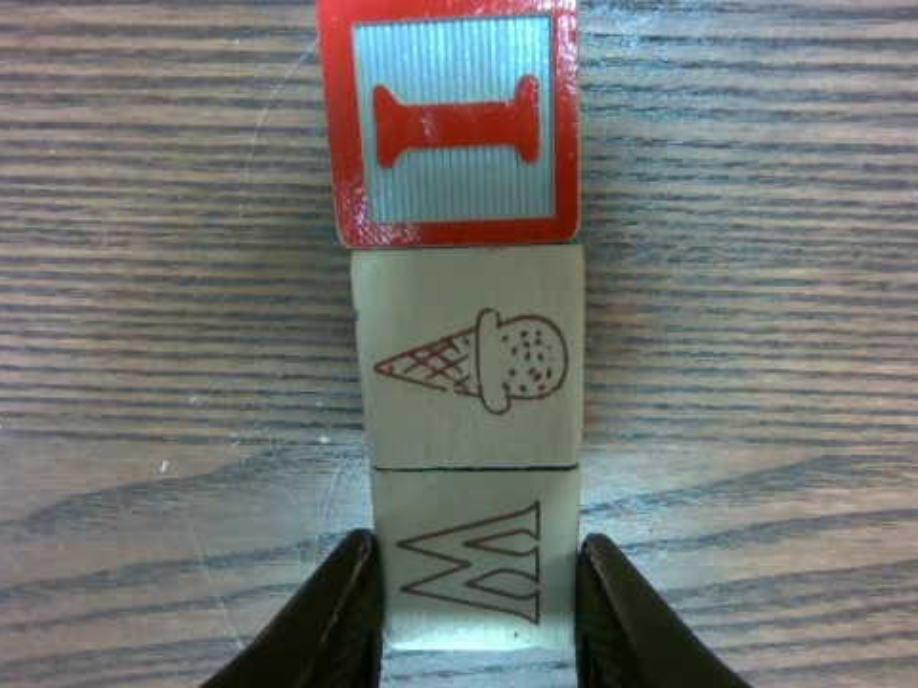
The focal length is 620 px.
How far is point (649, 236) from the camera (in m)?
0.105
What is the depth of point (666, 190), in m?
0.102
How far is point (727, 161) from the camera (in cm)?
10.1
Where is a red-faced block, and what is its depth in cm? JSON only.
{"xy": [448, 69], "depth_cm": 7.1}
